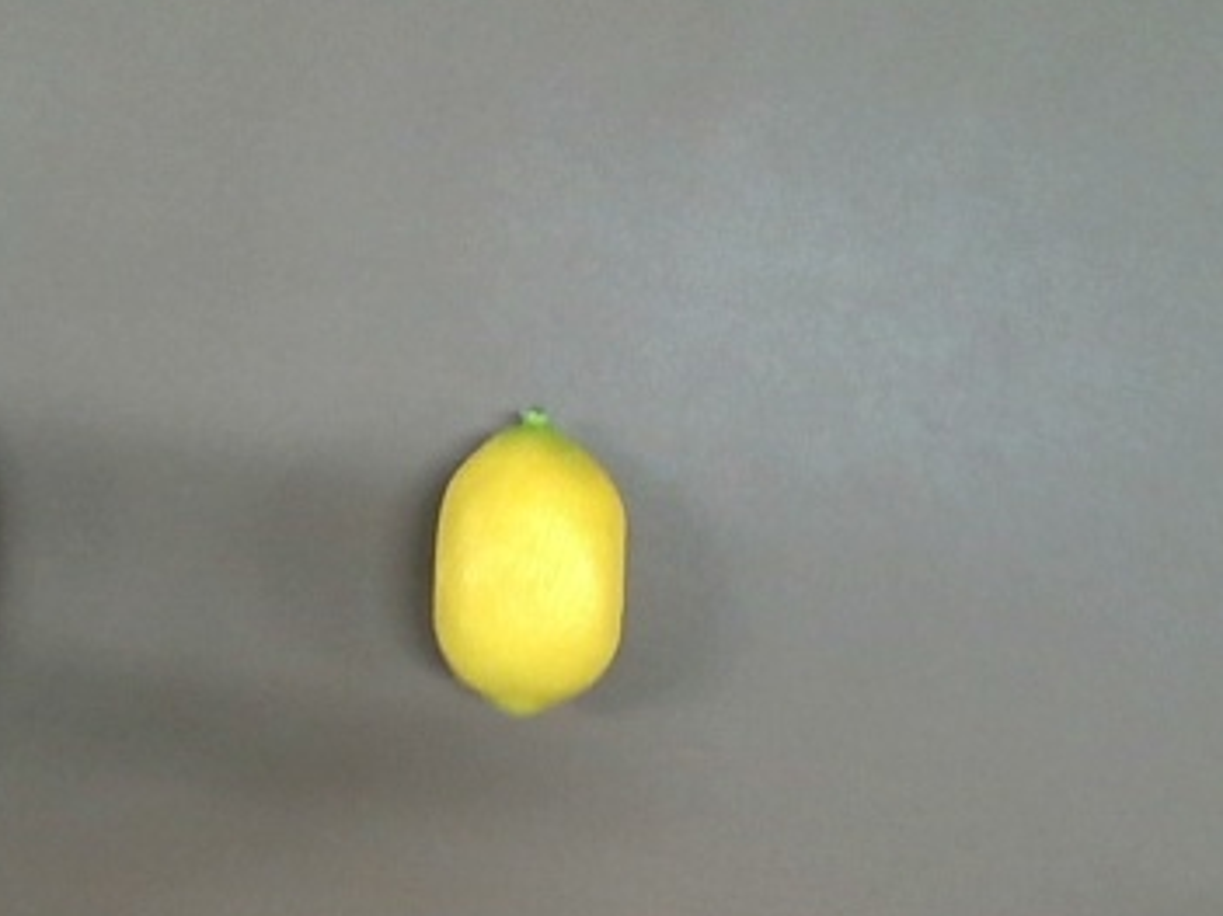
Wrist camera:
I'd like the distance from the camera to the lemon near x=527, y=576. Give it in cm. The lemon near x=527, y=576 sits about 38.7 centimetres away.
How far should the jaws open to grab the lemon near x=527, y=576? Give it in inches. I'd put it at 2.2 inches.
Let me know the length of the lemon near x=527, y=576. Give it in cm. around 9.2 centimetres
